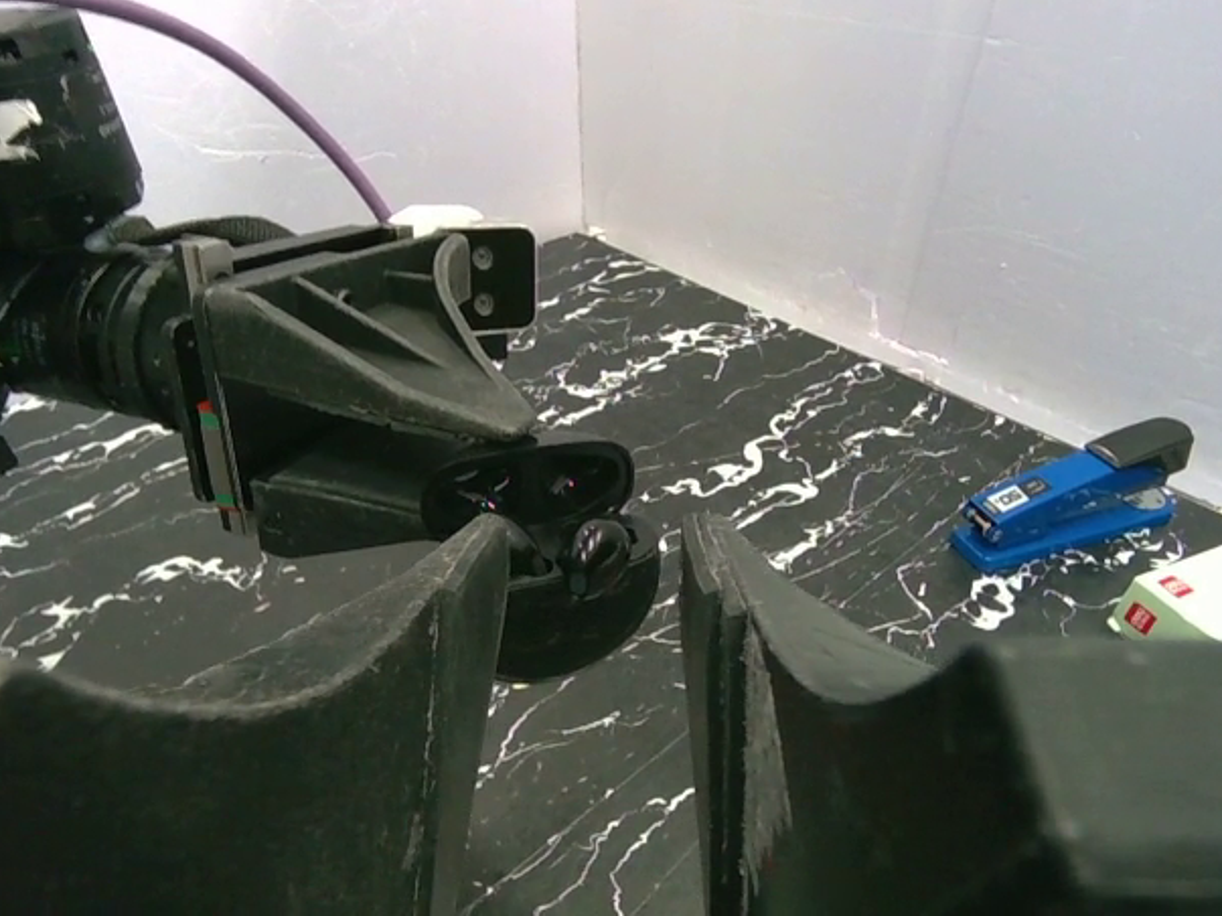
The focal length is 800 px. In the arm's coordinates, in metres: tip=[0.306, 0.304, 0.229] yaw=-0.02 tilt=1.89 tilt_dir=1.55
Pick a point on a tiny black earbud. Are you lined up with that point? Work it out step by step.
Tiny black earbud: at (596, 560)
Where the gripper would land if lowered vertically: (593, 605)
Offset right in the image ≈ 0.001 m
Offset up in the image ≈ 0.007 m
Image right, in the arm's axes = (cos(yaw), sin(yaw)) = (cos(-0.02), sin(-0.02)) = (1.000, -0.020)
Image up, in the arm's axes = (-sin(yaw), cos(yaw)) = (0.020, 1.000)
Move = offset right * image right + offset up * image up = 0.001 * (1.000, -0.020) + 0.007 * (0.020, 1.000) = (0.001, 0.007) m
Goal = tip + move = (0.306, 0.304) + (0.001, 0.007) = (0.307, 0.311) m
Distance to move = sqrt(0.001^2 + 0.007^2) = 0.007 m
Lined up (within 0.02 m)? 0.007 < 0.02, so yes
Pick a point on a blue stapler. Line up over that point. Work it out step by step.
Blue stapler: at (1095, 495)
Where the gripper would land if lowered vertically: (593, 605)
Offset right in the image ≈ 0.280 m
Offset up in the image ≈ 0.241 m
Image right, in the arm's axes = (cos(yaw), sin(yaw)) = (cos(-0.02), sin(-0.02)) = (1.000, -0.020)
Image up, in the arm's axes = (-sin(yaw), cos(yaw)) = (0.020, 1.000)
Move = offset right * image right + offset up * image up = 0.280 * (1.000, -0.020) + 0.241 * (0.020, 1.000) = (0.285, 0.235) m
Goal = tip + move = (0.306, 0.304) + (0.285, 0.235) = (0.591, 0.539) m
Distance to move = sqrt(0.285^2 + 0.235^2) = 0.369 m
Lined up before the move (within 0.02 m)? 0.369 >= 0.02, so no
